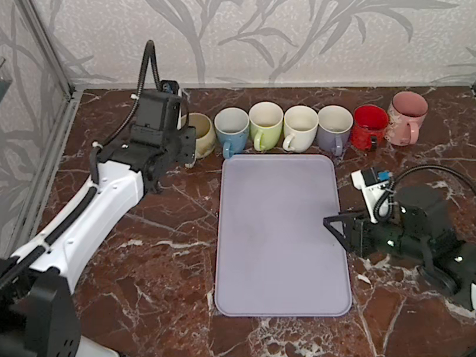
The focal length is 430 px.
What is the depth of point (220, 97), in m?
1.223
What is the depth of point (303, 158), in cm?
108.2
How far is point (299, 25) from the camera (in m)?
1.135
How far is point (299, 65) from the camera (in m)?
1.236
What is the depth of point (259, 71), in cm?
124.4
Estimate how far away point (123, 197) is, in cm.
55.7
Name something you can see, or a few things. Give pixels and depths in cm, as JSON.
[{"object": "blue mug", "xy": [232, 124], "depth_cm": 105.5}, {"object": "white mug", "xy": [300, 122], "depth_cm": 107.6}, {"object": "lavender mug", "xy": [335, 121], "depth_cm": 107.9}]
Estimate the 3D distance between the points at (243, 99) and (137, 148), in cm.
62.8
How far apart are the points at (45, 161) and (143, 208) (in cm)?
33.7
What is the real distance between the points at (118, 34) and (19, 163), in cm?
40.5
